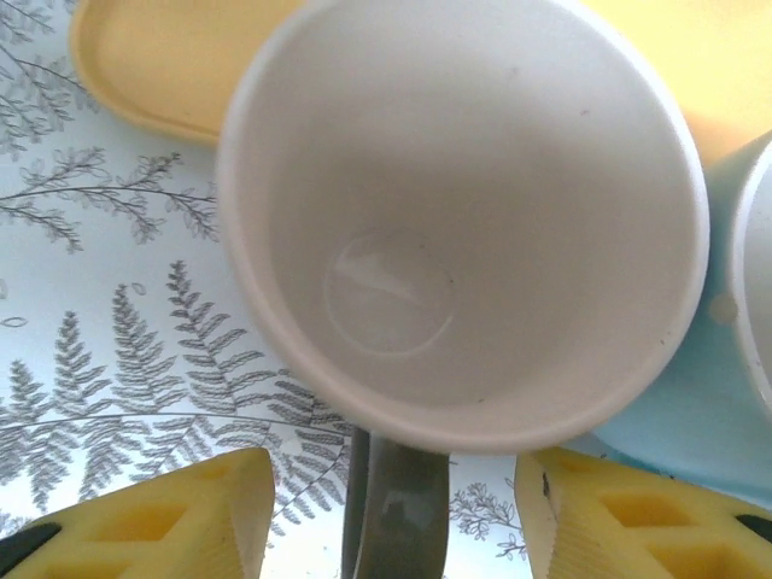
Bucketing x into two bins where bin 0 is the left half, which does the light blue mug at pixel (723,362) fall in, column 0 or column 1?
Column 1
Is `depth(the light blue mug at pixel (723,362)) - depth(the white mug at pixel (458,218))` negative or positive?
Negative
Which half of the photo, left or right, would you crop off to keep the light blue mug at pixel (723,362)?
Left
To centre the yellow tray at pixel (157,60) in the shot, which way should the camera pan, right or left?
Left
